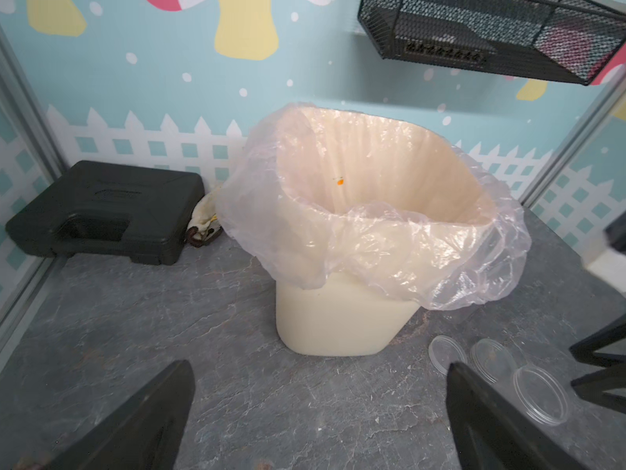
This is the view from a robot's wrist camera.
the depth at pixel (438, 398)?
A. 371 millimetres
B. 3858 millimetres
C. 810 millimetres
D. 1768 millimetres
A.
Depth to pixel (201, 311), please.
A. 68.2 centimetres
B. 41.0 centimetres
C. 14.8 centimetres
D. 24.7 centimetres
B.
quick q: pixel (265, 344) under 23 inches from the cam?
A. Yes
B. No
A.
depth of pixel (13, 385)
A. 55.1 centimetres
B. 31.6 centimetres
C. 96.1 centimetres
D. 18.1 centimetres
B.
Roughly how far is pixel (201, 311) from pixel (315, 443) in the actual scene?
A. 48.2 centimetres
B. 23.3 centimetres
B.
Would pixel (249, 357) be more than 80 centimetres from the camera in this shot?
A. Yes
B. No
B.
